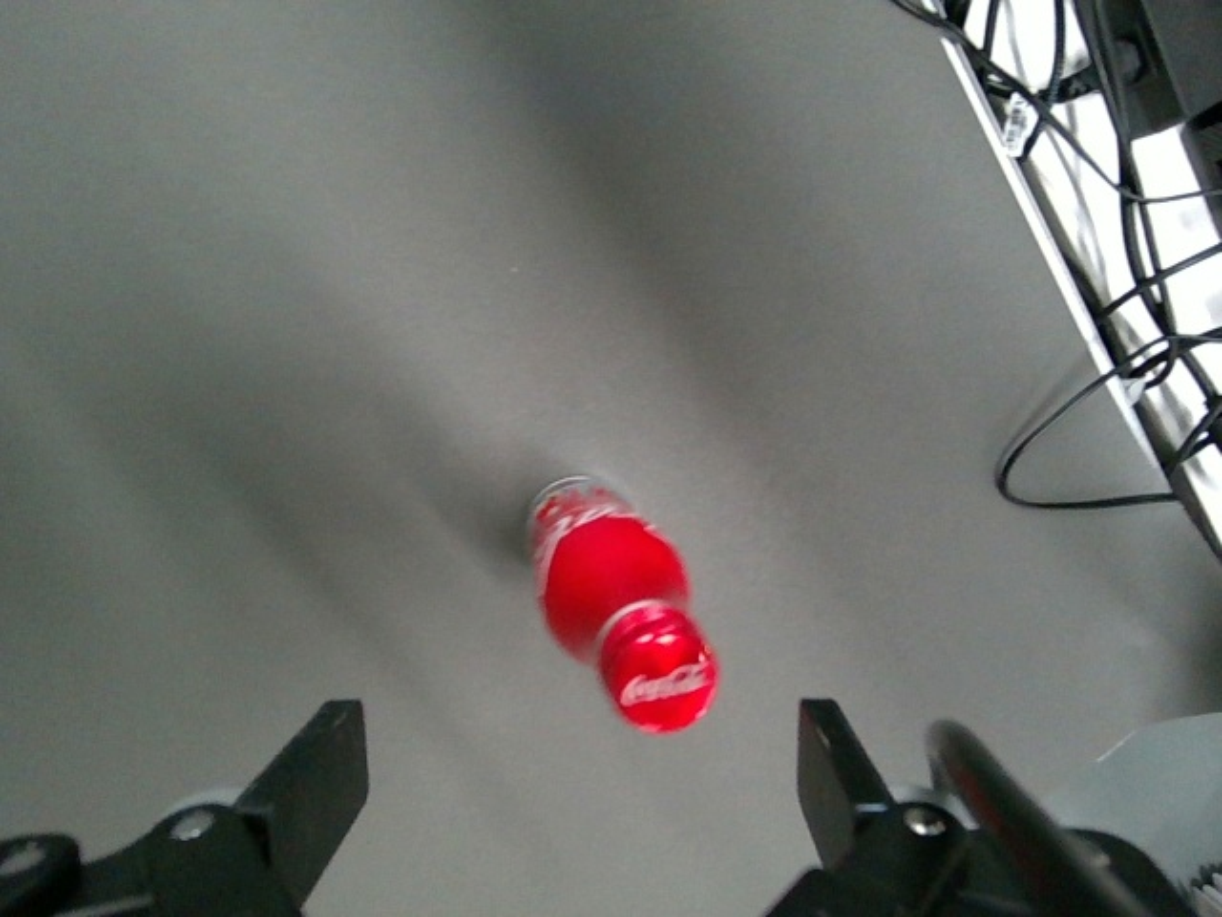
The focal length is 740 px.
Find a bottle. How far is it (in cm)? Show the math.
Pixel: (613, 587)
Edges: (550, 628), (688, 581)
Span in the image = √((688 − 550)² + (628 − 581)²) = 146 px
Actual span ≈ 4.4 cm
Distance = focal length × actual span ÷ span in the image = 740 × 4.4 ÷ 146 = 22.3 cm
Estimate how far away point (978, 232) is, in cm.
38.1
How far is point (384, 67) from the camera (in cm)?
31.5
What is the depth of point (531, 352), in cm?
34.1
